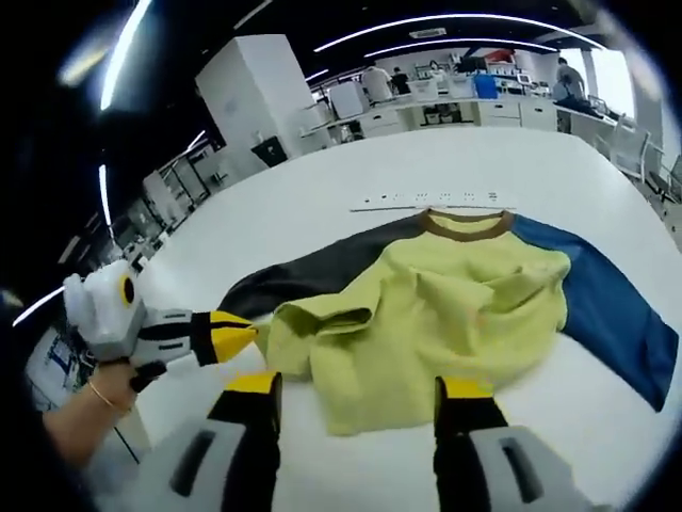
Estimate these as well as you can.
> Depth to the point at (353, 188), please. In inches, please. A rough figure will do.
about 19 inches
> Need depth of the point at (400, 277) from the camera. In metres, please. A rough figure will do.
about 0.19 metres
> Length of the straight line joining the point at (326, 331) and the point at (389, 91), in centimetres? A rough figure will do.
about 420 centimetres
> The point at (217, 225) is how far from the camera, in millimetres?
about 736 millimetres
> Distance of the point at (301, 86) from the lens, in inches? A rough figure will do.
about 85 inches
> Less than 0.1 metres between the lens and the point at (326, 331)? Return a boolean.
false
